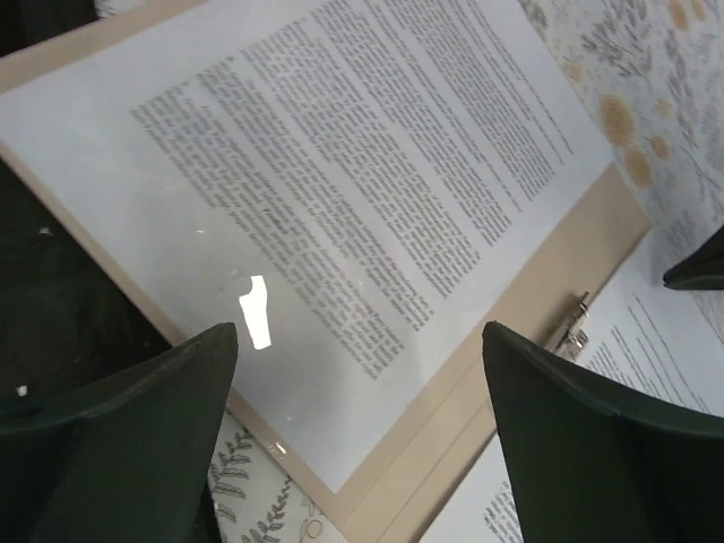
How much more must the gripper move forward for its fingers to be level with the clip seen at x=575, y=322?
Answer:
81 millimeters
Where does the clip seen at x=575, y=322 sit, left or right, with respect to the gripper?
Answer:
right
